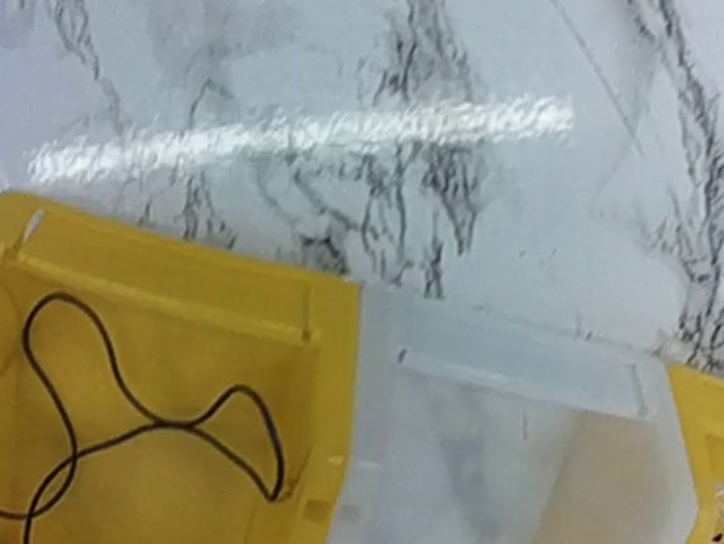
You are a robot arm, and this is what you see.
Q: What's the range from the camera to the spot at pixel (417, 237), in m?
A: 0.245 m
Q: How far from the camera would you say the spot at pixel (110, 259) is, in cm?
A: 19.2 cm
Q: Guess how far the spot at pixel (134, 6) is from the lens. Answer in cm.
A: 21.8 cm
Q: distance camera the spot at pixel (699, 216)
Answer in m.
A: 0.264 m
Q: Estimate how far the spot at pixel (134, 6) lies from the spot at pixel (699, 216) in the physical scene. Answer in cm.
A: 24.0 cm
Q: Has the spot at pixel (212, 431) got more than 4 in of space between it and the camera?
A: yes
